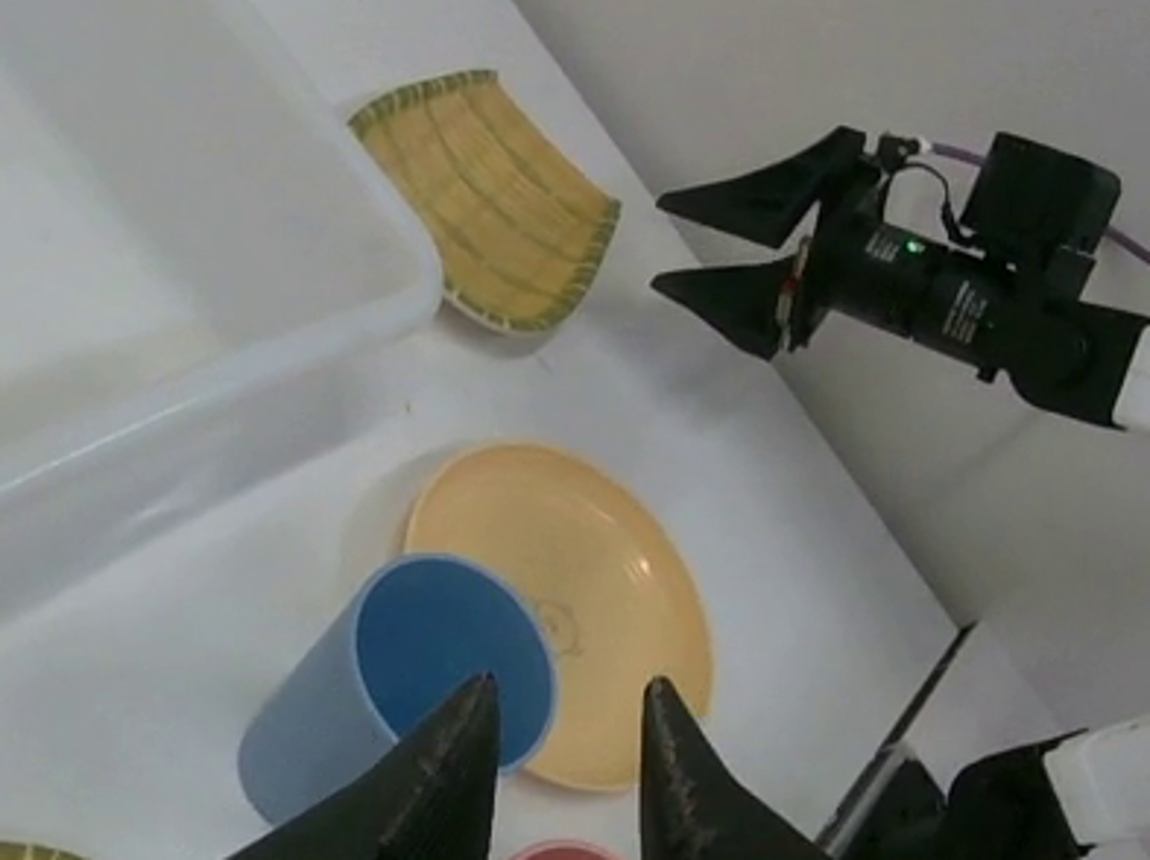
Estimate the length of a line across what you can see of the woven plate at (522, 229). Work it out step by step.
Physical size ≈ 16.9 cm
Edge pixels: (385, 94), (581, 299)
Size in the image = sqrt((581 - 385)^2 + (299 - 94)^2) = 284 px
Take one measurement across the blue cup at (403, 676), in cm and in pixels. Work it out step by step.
Physical size ≈ 11.7 cm
Edge pixels: (260, 709), (545, 644)
Size in the image = sqrt((545 - 260)^2 + (709 - 644)^2) = 292 px
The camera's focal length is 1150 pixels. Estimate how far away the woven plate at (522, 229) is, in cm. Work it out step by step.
Distance = focal length * physical size / size in the image = 1150 * 16.9 / 284 = 68.4 cm
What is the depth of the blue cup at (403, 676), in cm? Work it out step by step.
Distance = focal length * physical size / size in the image = 1150 * 11.7 / 292 = 46.1 cm
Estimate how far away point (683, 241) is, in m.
0.908
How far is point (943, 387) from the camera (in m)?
0.856
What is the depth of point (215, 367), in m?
0.404
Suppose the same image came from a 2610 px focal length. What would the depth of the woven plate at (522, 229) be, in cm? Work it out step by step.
Distance = focal length * physical size / size in the image = 2610 * 16.9 / 284 = 155.3 cm
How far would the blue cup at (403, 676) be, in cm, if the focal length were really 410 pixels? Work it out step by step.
Distance = focal length * physical size / size in the image = 410 * 11.7 / 292 = 16.4 cm
